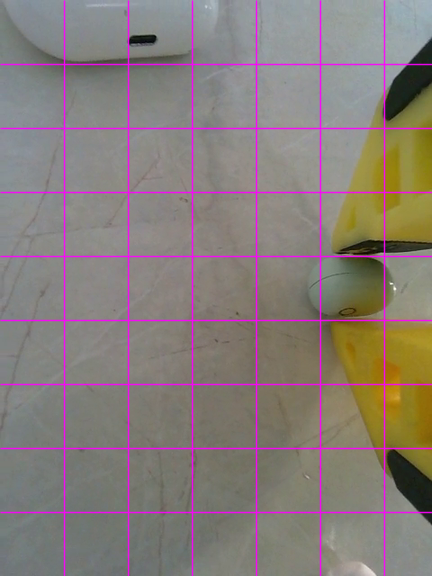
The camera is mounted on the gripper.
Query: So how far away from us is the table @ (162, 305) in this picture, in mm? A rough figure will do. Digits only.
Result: 81
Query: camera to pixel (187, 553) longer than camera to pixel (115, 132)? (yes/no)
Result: no
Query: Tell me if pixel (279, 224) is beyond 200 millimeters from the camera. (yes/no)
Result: no
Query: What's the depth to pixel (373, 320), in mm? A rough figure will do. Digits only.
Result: 87
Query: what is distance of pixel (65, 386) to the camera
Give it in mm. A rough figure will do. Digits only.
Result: 69
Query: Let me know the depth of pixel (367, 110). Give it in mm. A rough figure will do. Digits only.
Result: 135
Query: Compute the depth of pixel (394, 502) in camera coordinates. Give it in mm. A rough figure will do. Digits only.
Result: 81
